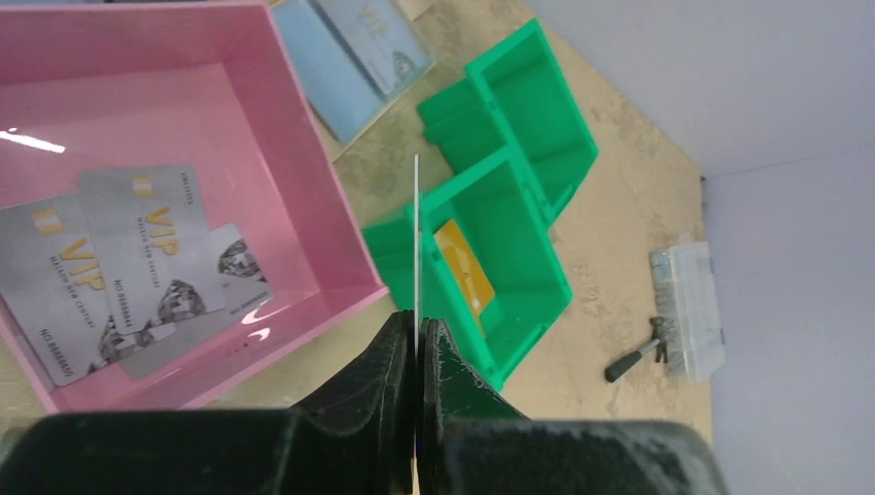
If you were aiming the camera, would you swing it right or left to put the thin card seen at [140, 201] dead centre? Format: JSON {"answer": "left"}
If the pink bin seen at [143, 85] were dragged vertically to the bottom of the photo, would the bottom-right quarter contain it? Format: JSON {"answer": "no"}
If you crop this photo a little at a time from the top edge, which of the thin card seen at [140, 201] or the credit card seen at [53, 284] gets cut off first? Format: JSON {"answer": "the thin card"}
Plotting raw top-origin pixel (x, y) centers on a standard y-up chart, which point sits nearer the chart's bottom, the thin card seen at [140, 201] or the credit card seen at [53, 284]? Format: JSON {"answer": "the thin card"}
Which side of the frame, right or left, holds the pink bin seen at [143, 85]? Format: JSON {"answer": "left"}
